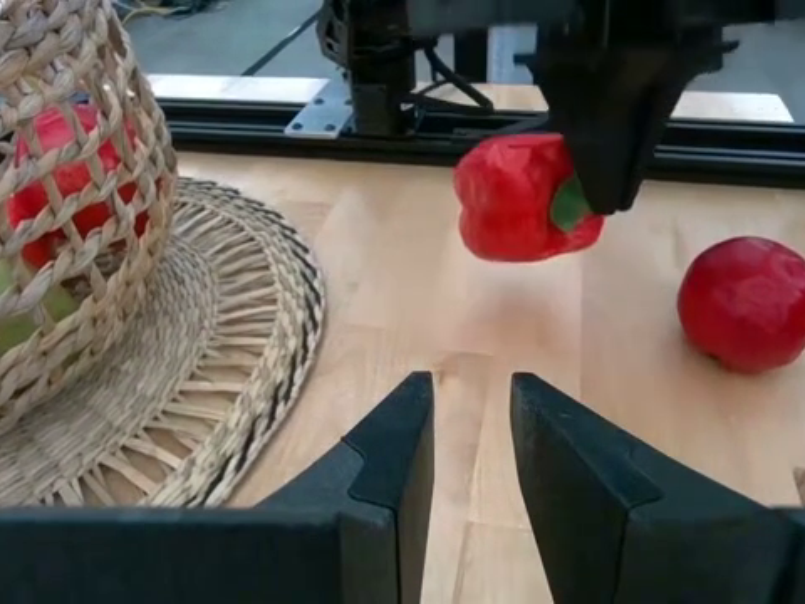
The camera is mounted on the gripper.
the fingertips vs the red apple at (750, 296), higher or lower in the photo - lower
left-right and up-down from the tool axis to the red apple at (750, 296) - right: 15 cm / down: 3 cm
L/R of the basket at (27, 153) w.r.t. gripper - left
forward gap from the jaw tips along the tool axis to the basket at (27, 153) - 10 cm
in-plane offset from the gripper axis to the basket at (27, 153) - left: 15 cm / up: 4 cm
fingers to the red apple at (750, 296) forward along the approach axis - 15 cm
